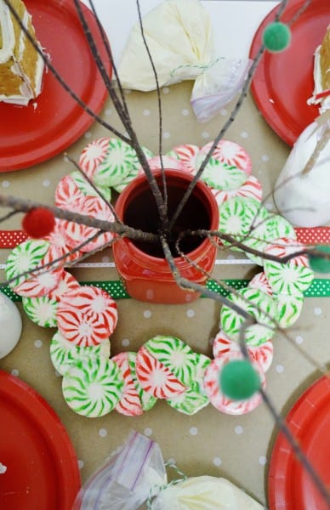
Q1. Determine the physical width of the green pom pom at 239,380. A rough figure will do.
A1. 23 mm wide.

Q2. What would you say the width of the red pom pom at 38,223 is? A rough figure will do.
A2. Maybe 20 mm.

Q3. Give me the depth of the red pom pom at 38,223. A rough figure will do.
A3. It's roughly 480 mm from the lens.

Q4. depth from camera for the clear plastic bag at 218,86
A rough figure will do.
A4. Roughly 846 mm.

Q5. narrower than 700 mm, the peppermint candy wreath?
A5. yes

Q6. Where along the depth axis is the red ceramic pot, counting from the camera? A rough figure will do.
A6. I'd say 650 mm.

